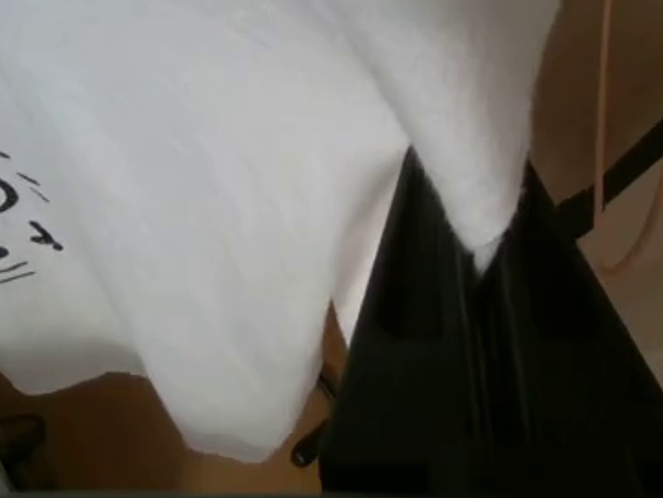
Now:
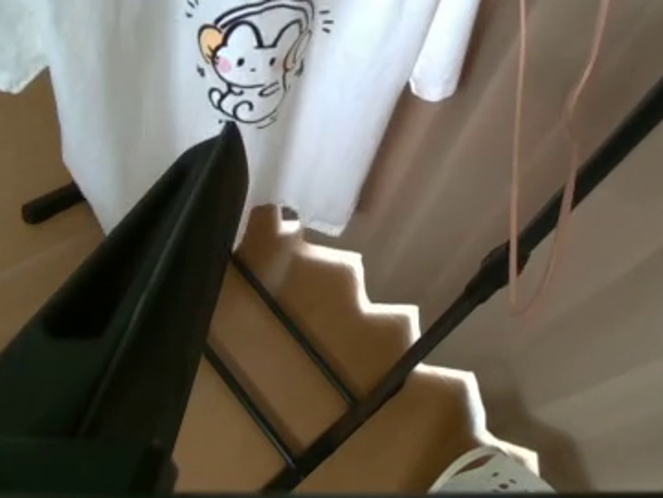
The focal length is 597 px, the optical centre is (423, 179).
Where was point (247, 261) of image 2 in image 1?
hidden
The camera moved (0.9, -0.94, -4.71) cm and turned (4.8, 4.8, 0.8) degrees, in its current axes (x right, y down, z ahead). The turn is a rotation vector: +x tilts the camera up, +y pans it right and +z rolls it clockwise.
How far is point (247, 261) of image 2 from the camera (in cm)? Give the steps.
Same point in image 1: hidden, so can't triangulate
Estimated depth ≈ 133.3 cm
